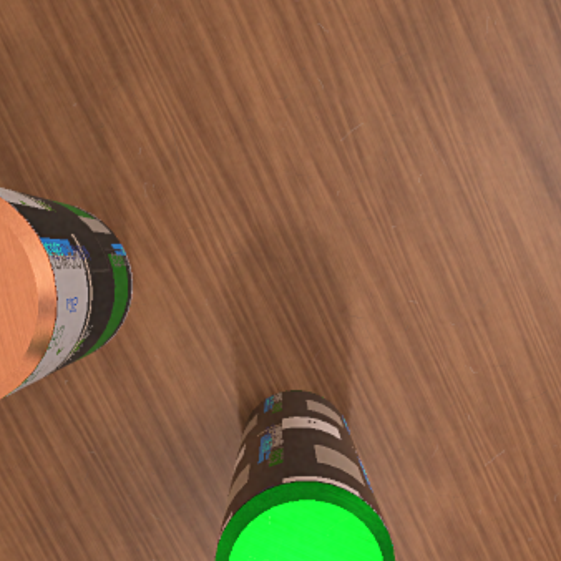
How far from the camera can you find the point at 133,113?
0.301m

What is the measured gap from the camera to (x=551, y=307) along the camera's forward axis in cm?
30.4

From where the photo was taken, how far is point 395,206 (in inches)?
11.90

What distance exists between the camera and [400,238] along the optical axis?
0.303 metres

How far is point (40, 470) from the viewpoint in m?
0.307

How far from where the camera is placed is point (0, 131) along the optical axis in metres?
0.302

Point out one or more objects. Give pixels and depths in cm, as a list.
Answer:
- can (302, 530): 17.2 cm

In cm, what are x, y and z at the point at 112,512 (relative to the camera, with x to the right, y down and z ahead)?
(-8.4, 11.6, 30.8)

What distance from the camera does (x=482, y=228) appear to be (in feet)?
0.993

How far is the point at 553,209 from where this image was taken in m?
0.302
